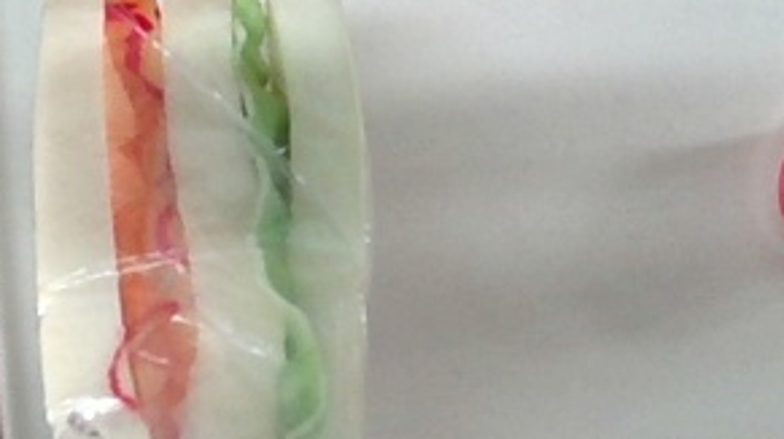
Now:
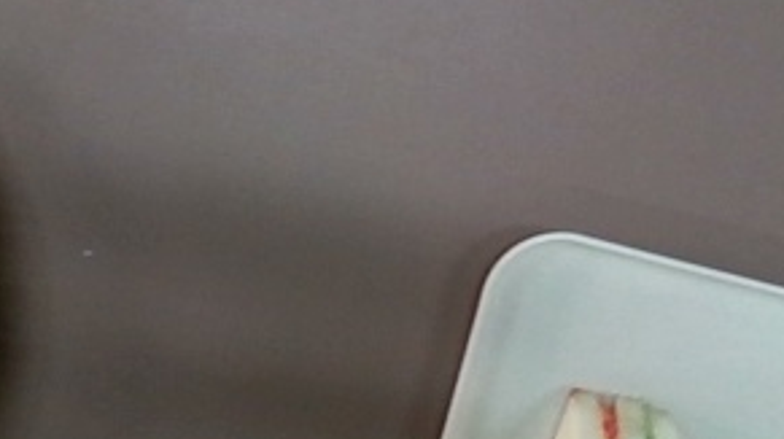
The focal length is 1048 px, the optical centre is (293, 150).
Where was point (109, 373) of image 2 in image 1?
out of view
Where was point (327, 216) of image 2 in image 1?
out of view
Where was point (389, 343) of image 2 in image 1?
out of view
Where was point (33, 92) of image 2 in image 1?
out of view
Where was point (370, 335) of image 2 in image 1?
out of view
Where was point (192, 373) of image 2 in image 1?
out of view
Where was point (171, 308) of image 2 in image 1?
out of view
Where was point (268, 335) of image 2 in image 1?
out of view
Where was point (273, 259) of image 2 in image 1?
out of view
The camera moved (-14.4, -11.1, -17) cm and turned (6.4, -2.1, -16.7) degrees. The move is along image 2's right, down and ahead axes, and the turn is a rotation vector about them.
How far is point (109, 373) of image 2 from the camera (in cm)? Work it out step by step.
Same point in image 1: out of view, so can't triangulate
Depth ≈ 47.2 cm
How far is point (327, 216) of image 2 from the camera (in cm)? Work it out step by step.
Same point in image 1: out of view, so can't triangulate
Depth ≈ 46.2 cm
